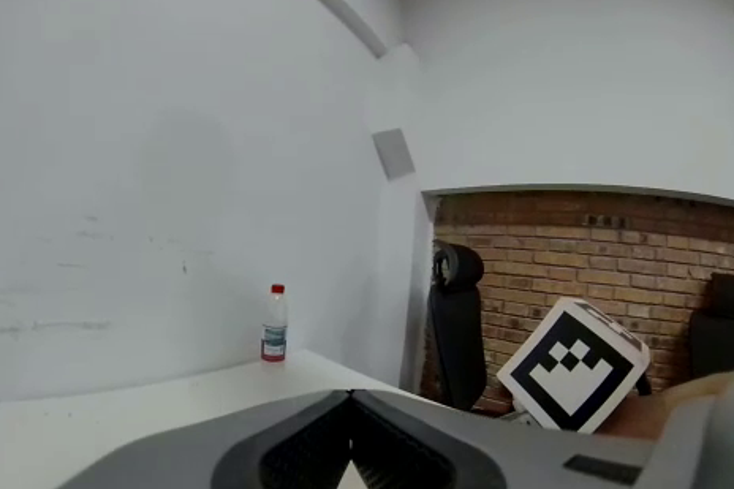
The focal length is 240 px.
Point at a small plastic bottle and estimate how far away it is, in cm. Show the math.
Location: (276, 328)
Opposite edges: (272, 362), (277, 286)
Span in the image = √((277 − 272)² + (362 − 286)²) = 76 px
Actual span ≈ 19.7 cm
Distance = focal length × actual span ÷ span in the image = 240 × 19.7 ÷ 76 = 62.2 cm
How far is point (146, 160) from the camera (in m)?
0.40
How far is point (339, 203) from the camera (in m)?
0.91
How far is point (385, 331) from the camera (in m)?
1.15
